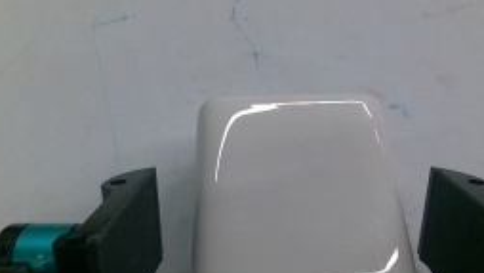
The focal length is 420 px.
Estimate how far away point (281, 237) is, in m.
0.09
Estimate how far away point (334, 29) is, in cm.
15.3
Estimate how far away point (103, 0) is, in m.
0.16
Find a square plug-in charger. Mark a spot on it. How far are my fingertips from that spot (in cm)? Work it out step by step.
Where the fingertips would meet: at (292, 200), depth ≈ 11.2 cm
Square plug-in charger: at (302, 241), depth ≈ 8.5 cm
Forward = object depth - fingertip depth = 8.5 - 11.2 = -2.7 cm
Right of the fingertips ≈ 0.0 cm
Down from the fingertips ≈ 0.8 cm
Distance = √(forward² + right² + down²) = √((-2.7)² + 0.0² + 0.8²) = 2.8 cm
